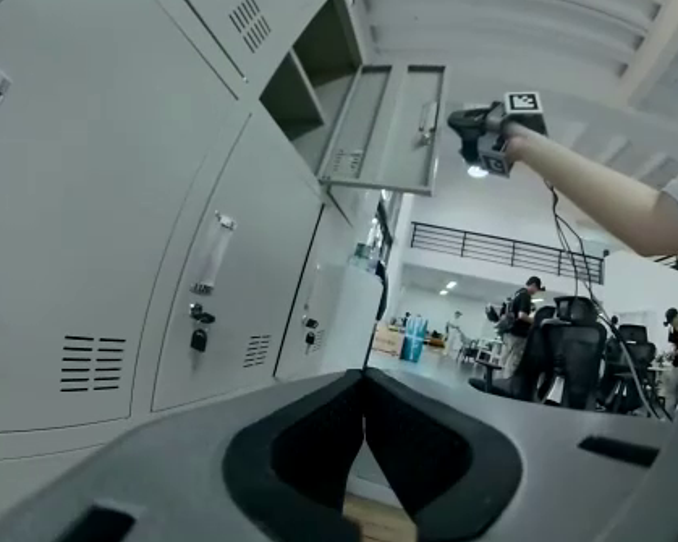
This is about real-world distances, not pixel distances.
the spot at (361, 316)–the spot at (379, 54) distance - 186.1cm
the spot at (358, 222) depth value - 86.2cm
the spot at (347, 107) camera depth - 56.4cm
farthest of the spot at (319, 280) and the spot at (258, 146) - the spot at (319, 280)
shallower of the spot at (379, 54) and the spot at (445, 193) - the spot at (379, 54)
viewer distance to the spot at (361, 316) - 103.6cm
